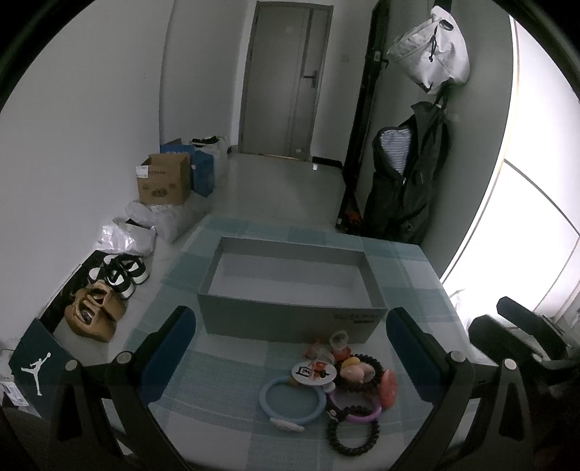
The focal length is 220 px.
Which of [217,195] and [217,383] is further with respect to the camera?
[217,195]

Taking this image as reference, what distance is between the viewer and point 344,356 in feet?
0.657

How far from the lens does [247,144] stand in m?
2.404

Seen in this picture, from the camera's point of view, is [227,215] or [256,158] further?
[256,158]

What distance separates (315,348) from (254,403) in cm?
8.0

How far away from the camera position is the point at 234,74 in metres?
1.794

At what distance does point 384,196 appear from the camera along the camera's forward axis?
56.0 cm

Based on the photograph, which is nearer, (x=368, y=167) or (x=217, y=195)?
(x=368, y=167)

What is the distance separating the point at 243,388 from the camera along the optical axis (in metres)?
0.170

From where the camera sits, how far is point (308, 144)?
7.707 feet

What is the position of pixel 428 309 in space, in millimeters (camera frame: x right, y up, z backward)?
(205, -93, -273)

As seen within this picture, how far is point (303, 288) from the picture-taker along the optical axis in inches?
11.20

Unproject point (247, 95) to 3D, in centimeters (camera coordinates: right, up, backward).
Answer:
(-46.6, 170.3, -206.3)

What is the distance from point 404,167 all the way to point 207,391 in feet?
1.994

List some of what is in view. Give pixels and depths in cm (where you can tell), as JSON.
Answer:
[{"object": "light blue bangle", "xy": [293, 400]}, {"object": "black beaded bracelet", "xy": [353, 433]}, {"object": "small round printed tag", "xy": [313, 372], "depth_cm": 17.8}, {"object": "open grey box", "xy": [290, 286], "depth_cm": 28.3}]

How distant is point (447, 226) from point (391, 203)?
0.550 feet

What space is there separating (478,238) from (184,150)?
1.352m

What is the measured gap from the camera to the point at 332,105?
80.62 inches
